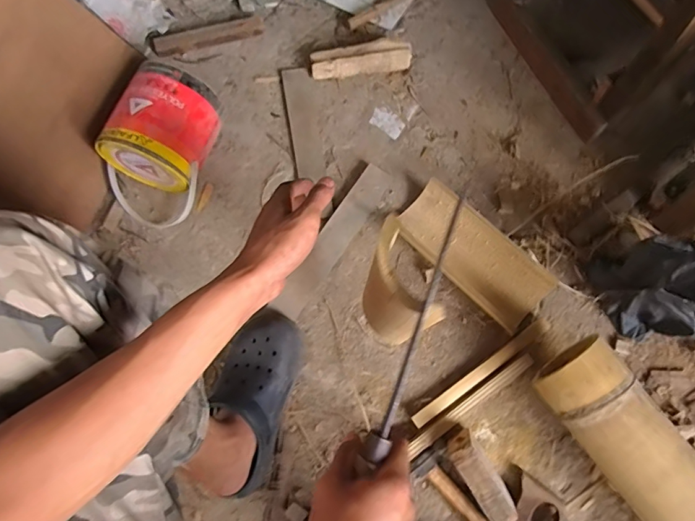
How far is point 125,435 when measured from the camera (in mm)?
347

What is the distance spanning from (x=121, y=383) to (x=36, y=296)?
9.5 cm

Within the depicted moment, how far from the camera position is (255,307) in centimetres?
40.8

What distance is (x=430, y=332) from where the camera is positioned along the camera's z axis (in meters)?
0.767

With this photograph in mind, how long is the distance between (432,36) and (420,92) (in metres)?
0.152

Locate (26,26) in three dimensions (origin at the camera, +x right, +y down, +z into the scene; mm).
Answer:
(-466, -342, 706)

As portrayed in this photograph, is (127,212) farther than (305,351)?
Yes

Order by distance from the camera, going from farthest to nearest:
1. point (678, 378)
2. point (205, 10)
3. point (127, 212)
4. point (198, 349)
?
point (205, 10) > point (127, 212) > point (678, 378) > point (198, 349)

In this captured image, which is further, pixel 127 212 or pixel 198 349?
pixel 127 212

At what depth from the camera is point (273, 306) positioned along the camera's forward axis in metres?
0.765

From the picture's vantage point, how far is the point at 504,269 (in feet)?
2.500

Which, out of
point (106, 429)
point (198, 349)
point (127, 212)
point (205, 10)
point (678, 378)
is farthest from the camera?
point (205, 10)

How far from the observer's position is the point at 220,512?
715mm

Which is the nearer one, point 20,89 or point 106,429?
point 106,429

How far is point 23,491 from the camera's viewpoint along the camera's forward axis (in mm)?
312

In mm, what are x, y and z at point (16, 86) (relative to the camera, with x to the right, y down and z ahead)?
(-481, -255, 708)

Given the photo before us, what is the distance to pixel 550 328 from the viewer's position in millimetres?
747

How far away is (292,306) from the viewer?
77.1 centimetres

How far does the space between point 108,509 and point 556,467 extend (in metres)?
0.608

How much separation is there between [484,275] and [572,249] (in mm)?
168

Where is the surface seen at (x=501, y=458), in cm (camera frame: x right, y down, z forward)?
(24.4, 31.2, 69.5)

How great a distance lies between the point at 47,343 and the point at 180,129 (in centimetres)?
46.7

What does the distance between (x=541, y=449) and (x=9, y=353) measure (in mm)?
686
